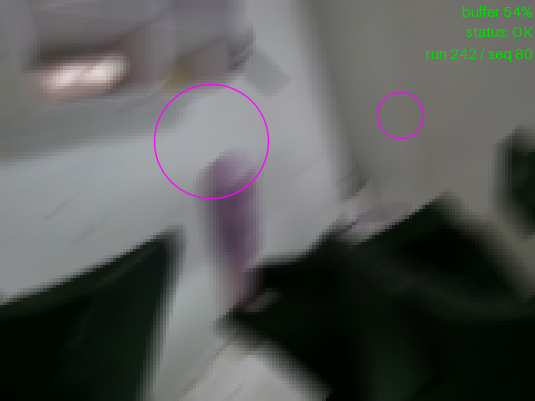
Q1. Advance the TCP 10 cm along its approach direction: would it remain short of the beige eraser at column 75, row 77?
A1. yep

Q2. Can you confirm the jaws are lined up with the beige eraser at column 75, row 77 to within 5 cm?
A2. nope

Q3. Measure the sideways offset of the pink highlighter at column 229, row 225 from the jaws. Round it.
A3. left by 1 cm

